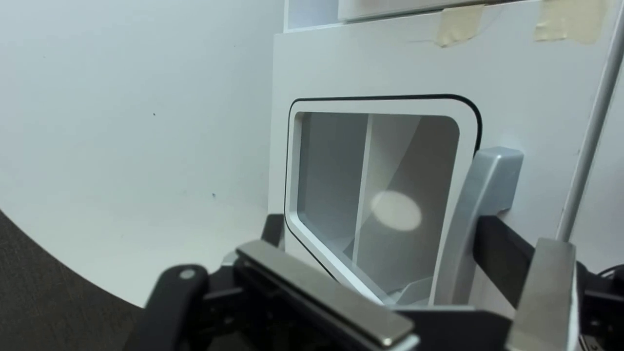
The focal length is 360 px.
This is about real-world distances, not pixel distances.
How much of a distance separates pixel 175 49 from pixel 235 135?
0.374 ft

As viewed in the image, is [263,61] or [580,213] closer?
[580,213]

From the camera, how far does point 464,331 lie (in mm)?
84

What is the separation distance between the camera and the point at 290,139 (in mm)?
351

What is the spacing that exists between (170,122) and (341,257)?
23.8 cm

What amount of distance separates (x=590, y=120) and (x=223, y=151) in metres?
0.365

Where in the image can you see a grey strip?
(593, 136)

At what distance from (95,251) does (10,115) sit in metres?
0.161

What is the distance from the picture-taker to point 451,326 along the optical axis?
8.4cm

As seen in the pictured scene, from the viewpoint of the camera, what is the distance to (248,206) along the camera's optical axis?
0.471m

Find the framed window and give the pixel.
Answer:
(378, 171)

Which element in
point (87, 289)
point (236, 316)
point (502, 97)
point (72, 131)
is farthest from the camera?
point (87, 289)

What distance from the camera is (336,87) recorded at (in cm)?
27.7

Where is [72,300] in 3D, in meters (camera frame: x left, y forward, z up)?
(0.770, 1.145, -0.395)

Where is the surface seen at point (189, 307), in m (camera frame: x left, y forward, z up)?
(0.030, 0.088, -0.032)

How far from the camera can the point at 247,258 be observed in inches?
4.33

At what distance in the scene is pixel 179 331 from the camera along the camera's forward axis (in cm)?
7.8

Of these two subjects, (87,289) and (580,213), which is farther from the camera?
(87,289)

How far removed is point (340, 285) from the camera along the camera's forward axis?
90 millimetres
